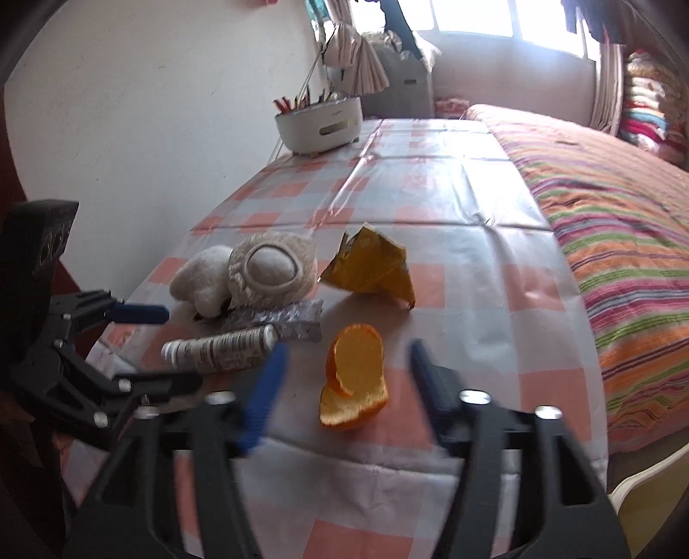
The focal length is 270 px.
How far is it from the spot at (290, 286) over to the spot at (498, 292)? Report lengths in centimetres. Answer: 17.6 cm
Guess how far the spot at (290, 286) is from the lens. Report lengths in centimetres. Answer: 21.5 cm
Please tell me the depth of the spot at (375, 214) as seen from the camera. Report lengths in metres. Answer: 0.323 m
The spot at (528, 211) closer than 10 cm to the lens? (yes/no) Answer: no
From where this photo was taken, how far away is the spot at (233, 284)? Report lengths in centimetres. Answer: 20.6 cm
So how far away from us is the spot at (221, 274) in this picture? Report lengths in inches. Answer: 8.5 in
